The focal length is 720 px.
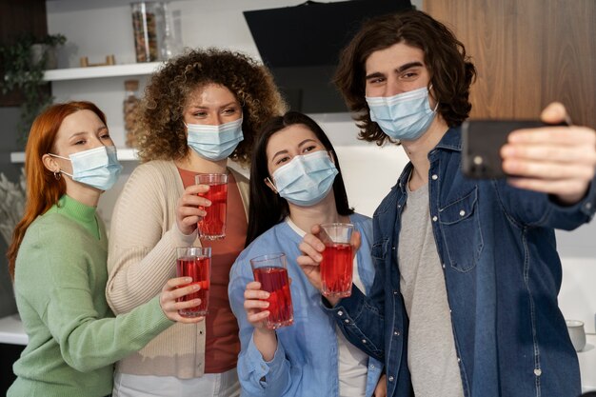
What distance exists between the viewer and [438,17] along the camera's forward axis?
266 centimetres

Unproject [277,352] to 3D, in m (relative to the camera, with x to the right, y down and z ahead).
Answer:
(-0.05, 0.40, 1.87)

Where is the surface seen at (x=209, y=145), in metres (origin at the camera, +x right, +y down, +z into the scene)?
(-0.27, -0.17, 2.23)

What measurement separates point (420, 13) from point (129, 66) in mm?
1894

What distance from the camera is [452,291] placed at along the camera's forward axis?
1630 mm

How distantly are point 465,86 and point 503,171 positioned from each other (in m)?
0.88

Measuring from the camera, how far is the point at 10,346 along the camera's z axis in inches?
138

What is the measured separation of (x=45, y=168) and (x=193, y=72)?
55cm

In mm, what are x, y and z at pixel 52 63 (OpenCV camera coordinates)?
(-1264, -697, 3717)

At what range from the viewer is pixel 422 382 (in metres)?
1.72

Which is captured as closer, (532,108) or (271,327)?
(271,327)

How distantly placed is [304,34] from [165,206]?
115 cm

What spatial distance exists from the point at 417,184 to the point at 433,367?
458 mm

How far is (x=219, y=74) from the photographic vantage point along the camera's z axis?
92.2 inches

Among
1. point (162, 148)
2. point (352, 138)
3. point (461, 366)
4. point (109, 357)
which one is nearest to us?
point (461, 366)

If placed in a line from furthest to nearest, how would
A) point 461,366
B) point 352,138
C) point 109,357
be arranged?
point 352,138, point 109,357, point 461,366

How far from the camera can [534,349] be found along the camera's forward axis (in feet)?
5.16

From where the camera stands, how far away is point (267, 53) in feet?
10.2

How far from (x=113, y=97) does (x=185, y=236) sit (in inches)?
79.6

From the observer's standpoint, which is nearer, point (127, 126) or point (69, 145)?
point (69, 145)

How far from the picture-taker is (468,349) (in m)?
1.61

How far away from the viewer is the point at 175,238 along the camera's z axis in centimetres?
203

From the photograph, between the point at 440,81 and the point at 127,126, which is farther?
the point at 127,126
